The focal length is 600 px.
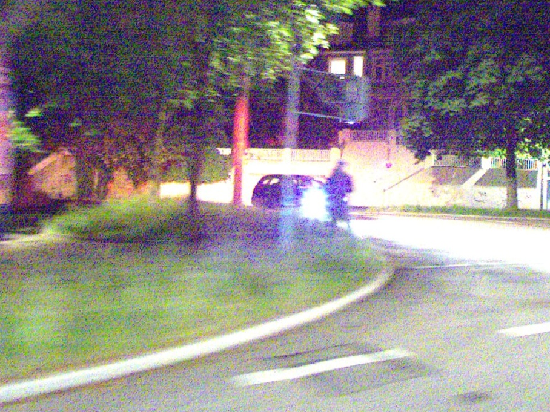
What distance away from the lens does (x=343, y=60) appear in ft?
152

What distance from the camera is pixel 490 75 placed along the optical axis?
22024mm

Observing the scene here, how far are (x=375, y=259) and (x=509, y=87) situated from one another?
16002 millimetres

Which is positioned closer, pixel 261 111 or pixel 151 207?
pixel 151 207

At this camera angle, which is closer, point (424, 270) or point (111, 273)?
point (111, 273)

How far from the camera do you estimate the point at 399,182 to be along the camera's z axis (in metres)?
37.1

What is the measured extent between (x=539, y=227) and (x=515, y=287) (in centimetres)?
1047

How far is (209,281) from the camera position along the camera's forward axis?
715 cm

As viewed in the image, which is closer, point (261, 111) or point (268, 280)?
point (268, 280)

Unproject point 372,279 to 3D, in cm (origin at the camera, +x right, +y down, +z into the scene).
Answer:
(139, 101, 842)

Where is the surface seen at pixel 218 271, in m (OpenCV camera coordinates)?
(-0.63, 0.72, 7.03)

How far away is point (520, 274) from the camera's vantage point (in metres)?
9.16

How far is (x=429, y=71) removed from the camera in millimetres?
26862

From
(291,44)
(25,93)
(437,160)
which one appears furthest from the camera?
(437,160)

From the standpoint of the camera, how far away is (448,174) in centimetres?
3628

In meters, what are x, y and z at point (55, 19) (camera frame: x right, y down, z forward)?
(-2.50, -2.07, 7.12)

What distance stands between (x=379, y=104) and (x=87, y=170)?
71.5ft

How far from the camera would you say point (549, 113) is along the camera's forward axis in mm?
23642

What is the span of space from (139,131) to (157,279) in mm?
34740

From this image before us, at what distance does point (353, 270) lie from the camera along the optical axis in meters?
8.26

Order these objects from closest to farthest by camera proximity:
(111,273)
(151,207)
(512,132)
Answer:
(111,273)
(151,207)
(512,132)

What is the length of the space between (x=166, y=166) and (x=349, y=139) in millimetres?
12518

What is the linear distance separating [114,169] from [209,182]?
7222 millimetres
